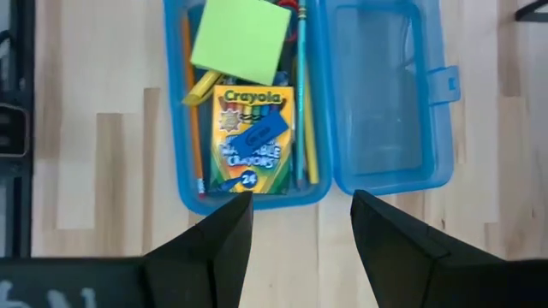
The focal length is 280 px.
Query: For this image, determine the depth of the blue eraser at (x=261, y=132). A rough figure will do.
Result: That's 25 cm.
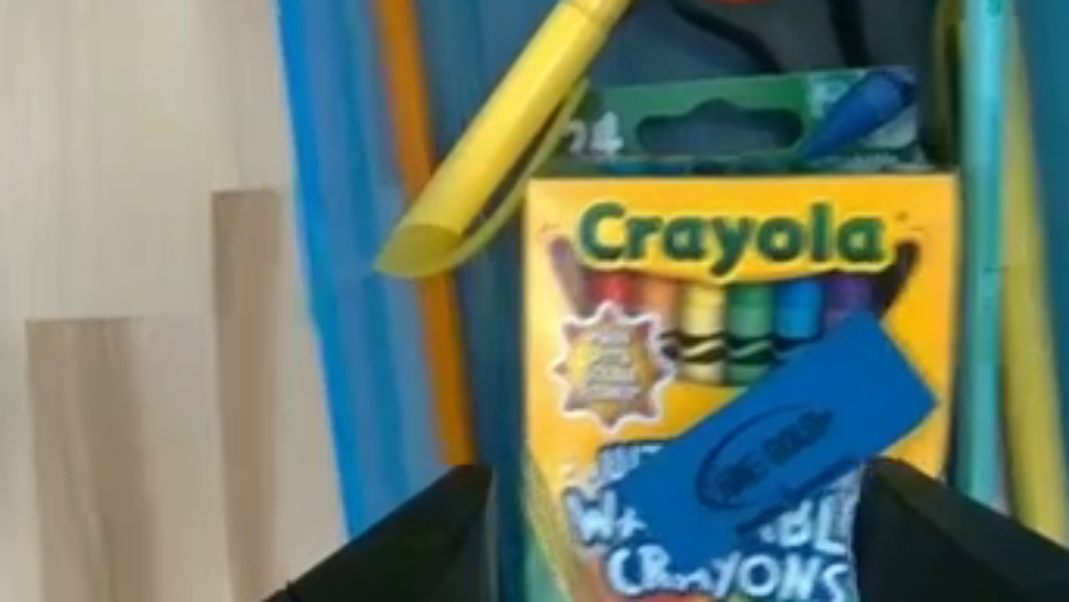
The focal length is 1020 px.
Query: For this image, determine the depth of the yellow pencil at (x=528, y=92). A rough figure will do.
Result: That's 19 cm.
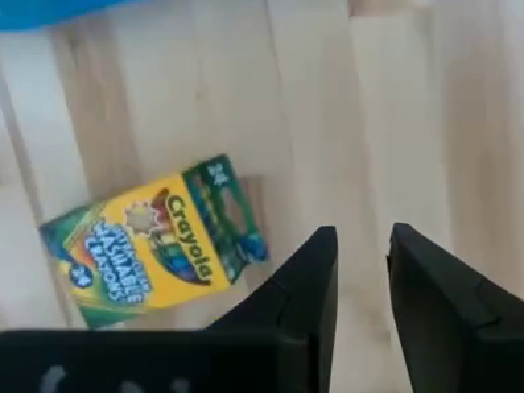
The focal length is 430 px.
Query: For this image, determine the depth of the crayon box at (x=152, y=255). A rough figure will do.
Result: That's 24 cm.
